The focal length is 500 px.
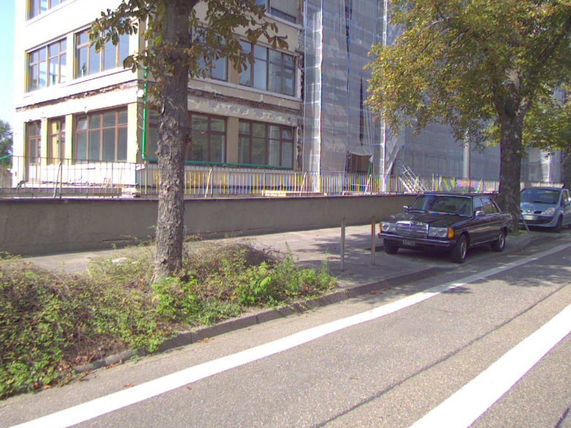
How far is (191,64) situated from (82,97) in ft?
67.5

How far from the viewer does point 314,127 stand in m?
31.4

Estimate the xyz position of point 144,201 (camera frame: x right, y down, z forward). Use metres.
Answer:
(-6.14, -0.50, 20.97)

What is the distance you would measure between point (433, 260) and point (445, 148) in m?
34.1

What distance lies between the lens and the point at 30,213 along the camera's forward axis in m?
8.28

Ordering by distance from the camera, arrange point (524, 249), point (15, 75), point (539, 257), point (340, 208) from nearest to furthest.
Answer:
1. point (539, 257)
2. point (524, 249)
3. point (340, 208)
4. point (15, 75)

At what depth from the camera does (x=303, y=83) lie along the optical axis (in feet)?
98.7

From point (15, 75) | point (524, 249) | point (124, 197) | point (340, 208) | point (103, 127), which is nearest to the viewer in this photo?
point (124, 197)

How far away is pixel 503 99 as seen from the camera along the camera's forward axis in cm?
1728

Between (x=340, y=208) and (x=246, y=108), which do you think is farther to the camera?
(x=246, y=108)

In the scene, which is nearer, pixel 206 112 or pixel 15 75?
pixel 206 112

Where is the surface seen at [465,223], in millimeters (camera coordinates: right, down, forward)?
(3735, 159, 11234)

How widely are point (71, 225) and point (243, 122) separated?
18922mm

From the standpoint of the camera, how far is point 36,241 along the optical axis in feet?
27.6

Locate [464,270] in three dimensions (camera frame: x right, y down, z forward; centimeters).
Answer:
(333, 101, 1016)

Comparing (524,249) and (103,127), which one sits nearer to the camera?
(524,249)

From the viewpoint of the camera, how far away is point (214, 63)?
18.8ft

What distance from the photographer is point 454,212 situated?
11597 mm

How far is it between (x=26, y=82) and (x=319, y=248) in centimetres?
2446

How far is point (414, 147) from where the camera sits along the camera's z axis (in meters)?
38.5

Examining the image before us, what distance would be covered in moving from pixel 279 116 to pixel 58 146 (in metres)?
12.4

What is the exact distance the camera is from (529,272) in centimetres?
974

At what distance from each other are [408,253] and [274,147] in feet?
66.2
